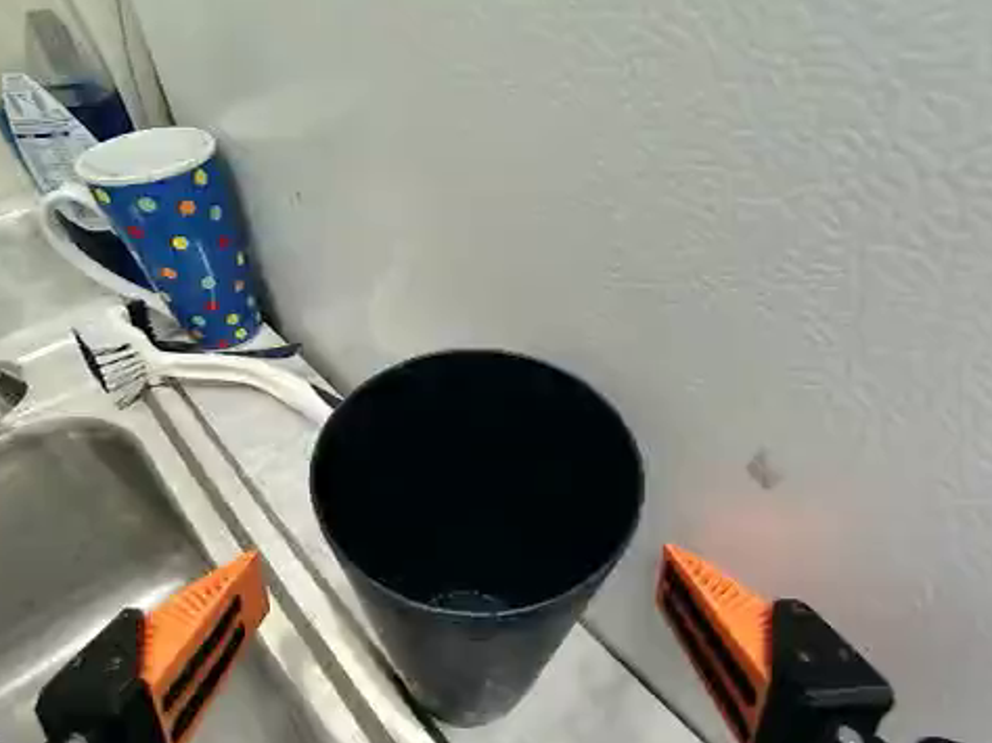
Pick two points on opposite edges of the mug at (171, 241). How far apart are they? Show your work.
Real size ≈ 12.8 cm
Edge pixels: (77, 269), (240, 222)
Apparent size = √((240 − 77)² + (269 − 222)²) = 170 px
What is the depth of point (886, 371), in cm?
10.3
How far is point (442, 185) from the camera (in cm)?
18.4
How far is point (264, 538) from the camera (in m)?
0.305
